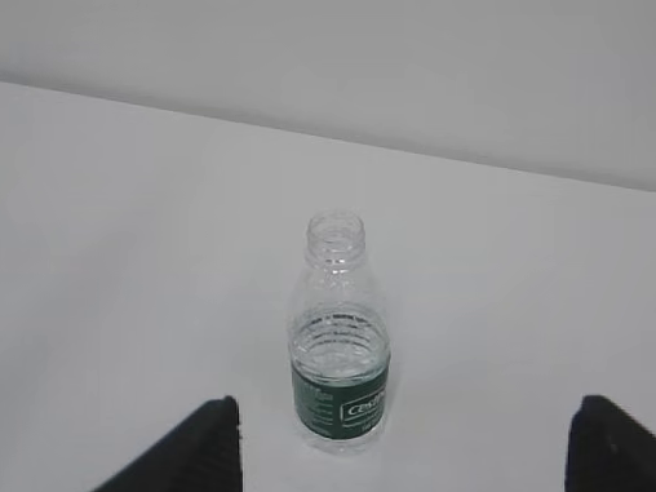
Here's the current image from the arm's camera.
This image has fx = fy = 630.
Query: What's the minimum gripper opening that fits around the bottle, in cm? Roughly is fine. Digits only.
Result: 5
